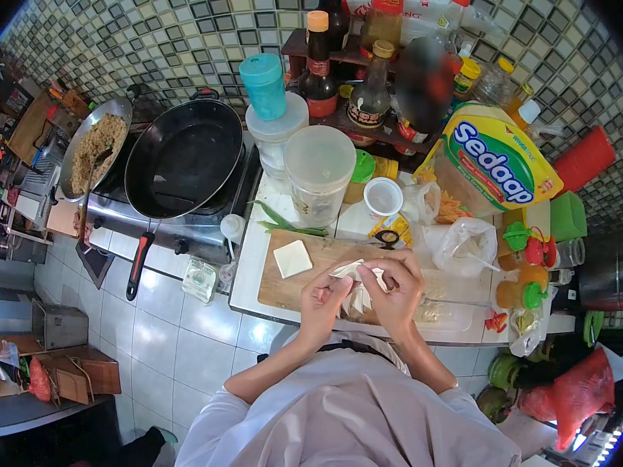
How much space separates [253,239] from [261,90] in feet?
0.977

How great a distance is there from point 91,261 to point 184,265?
1.509 meters

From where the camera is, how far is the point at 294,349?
0.294m

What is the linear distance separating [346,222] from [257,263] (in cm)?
19.6

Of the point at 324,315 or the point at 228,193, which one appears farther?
the point at 228,193

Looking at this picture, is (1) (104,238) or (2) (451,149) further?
(1) (104,238)

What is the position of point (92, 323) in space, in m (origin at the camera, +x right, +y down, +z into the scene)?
(-1.757, 0.710, 1.198)

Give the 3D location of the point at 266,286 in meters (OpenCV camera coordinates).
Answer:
(-0.077, 0.089, 0.396)

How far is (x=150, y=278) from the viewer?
1.297m

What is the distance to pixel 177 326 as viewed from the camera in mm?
1268

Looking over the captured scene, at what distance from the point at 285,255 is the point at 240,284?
132 millimetres

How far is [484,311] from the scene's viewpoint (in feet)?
1.384

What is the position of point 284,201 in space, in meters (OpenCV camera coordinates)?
(-0.057, -0.067, 0.493)

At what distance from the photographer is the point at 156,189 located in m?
0.548

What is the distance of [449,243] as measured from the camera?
0.380m

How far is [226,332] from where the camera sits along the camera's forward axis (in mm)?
1259

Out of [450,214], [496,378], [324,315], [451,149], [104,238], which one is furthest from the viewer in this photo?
[496,378]

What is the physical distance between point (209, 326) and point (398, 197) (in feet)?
4.288

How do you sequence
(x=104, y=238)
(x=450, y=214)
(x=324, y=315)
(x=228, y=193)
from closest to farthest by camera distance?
(x=324, y=315), (x=450, y=214), (x=228, y=193), (x=104, y=238)

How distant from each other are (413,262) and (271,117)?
26.5 centimetres

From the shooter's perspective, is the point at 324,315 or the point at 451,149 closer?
the point at 324,315

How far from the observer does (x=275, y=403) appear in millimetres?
209

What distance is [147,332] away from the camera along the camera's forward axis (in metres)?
1.237
